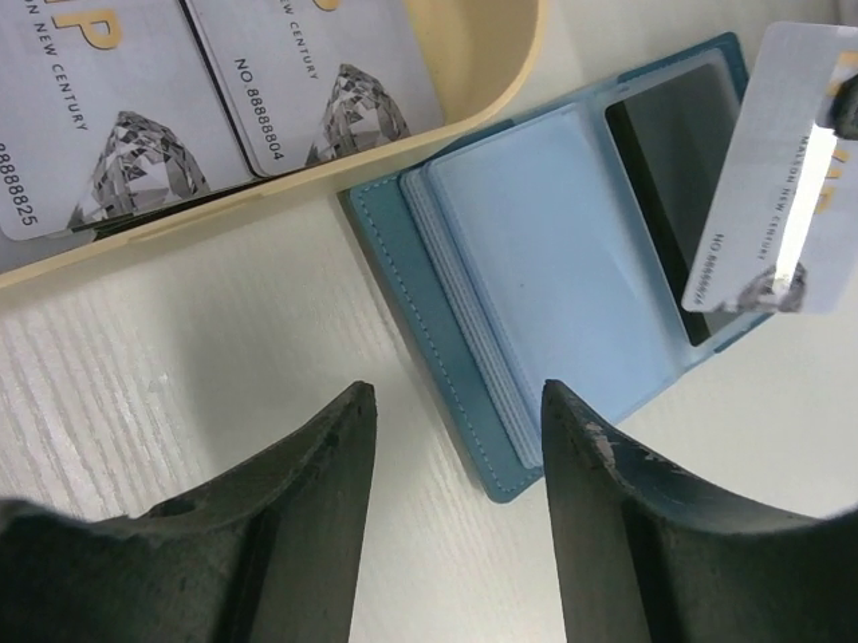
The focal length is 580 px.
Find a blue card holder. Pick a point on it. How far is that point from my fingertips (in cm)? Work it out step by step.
Where the fingertips would meet: pixel (457, 396), depth ≈ 14.9 cm
Blue card holder: pixel (508, 233), depth ≈ 16.8 cm
Forward = object depth - fingertip depth = 16.8 - 14.9 = 1.9 cm
Right of the fingertips ≈ 1.5 cm
Down from the fingertips ≈ -4.5 cm
Distance = sqrt(forward^2 + right^2 + down^2) = sqrt(1.9^2 + 1.5^2 + (-4.5)^2) = 5.1 cm
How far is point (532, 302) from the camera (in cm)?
17.1
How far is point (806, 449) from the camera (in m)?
0.236
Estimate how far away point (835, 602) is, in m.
0.037
